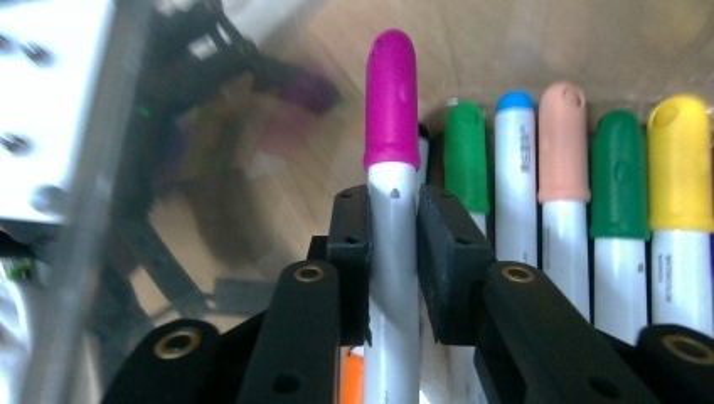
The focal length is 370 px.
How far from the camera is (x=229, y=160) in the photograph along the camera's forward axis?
0.21 metres

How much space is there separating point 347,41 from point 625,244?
0.16m

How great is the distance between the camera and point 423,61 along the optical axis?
179mm

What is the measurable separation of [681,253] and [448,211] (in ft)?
0.29

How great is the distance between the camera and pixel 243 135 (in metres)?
0.21

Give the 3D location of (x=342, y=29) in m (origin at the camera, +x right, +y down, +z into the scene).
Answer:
(-0.007, -0.093, 0.198)

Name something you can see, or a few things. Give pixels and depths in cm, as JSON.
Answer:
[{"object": "magenta cap", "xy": [391, 106], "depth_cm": 11.7}]

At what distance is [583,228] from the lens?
0.13 meters

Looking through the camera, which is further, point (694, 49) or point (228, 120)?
point (228, 120)

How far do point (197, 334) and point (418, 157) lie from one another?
82 mm

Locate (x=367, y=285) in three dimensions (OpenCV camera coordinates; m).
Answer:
(0.003, 0.018, 0.081)

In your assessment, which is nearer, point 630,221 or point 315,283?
point 315,283

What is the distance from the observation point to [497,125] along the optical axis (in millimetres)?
148

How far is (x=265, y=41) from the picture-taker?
216 mm

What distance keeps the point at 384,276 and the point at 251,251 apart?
4.81 inches

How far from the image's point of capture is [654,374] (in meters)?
0.06

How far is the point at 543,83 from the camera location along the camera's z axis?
0.521 ft

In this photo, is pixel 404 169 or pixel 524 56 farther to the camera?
pixel 524 56
